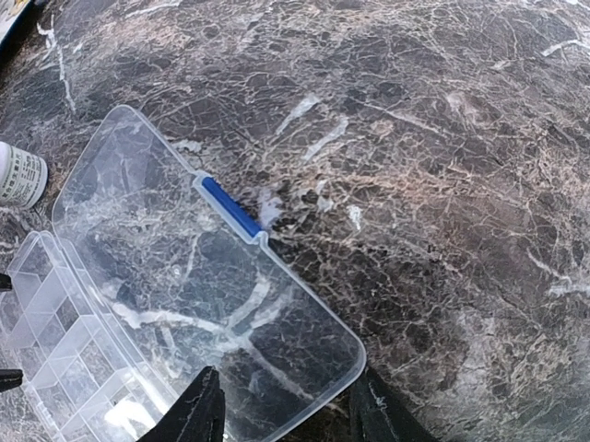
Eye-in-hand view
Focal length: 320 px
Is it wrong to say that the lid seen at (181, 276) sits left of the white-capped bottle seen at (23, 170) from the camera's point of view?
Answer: Yes.
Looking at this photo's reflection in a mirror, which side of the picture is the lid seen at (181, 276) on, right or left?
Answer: Right.
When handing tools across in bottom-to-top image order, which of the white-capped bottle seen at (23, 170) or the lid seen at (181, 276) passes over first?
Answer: The lid.
